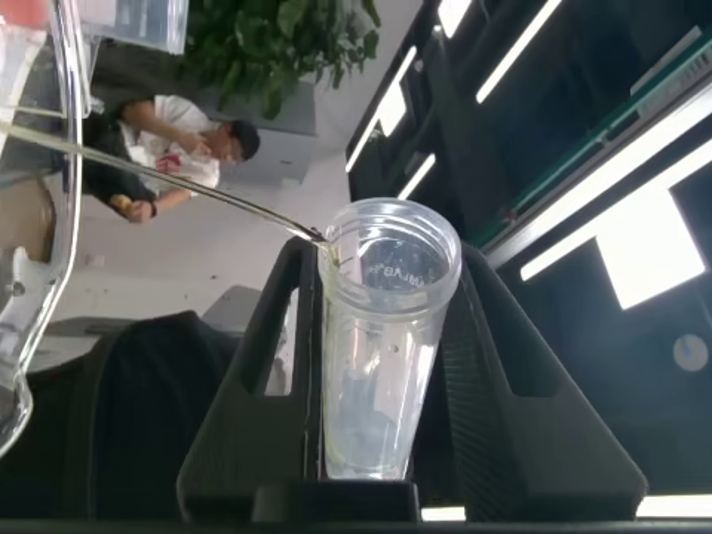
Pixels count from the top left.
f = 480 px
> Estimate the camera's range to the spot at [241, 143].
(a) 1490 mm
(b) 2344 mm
(b)
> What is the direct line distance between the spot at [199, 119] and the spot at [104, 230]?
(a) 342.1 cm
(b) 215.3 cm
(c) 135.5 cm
(c)
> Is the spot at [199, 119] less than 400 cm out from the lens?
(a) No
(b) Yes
(b)
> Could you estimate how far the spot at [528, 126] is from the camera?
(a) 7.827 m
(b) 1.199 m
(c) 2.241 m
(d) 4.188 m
(d)
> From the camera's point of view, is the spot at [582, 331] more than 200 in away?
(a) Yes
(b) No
(b)
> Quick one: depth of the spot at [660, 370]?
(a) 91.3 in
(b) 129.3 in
(b)
